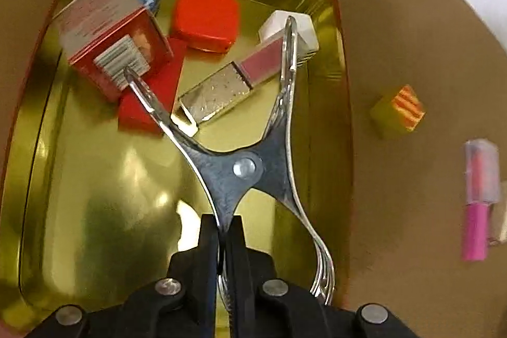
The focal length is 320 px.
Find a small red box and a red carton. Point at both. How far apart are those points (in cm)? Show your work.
Small red box: pixel (205, 16), depth ≈ 21.3 cm
Red carton: pixel (108, 32), depth ≈ 14.1 cm
Difference in the image plane ≈ 5.6 cm
Depth difference = 21.3 − 14.1 = 7.2 cm
Total distance = √(difference in the image plane² + depth difference²) = √(5.6² + 7.2²) = 9.1 cm
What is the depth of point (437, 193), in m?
0.260
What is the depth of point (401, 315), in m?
0.223
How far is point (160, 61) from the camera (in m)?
0.192
